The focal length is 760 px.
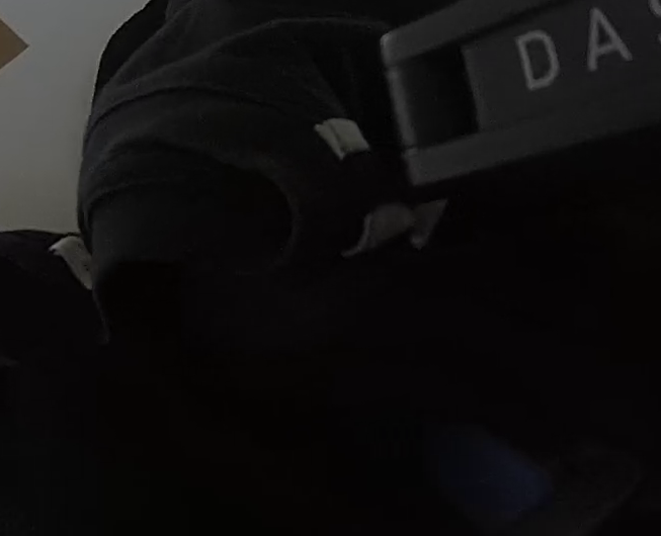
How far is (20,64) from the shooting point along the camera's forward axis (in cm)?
24.6

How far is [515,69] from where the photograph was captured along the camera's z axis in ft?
0.255

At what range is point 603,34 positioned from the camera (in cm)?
7.0

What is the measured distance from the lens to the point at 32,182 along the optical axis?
0.222m

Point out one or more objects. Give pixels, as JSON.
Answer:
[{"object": "black garment", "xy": [217, 98]}]

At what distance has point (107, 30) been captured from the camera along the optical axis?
0.254 metres

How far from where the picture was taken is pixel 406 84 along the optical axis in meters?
0.087
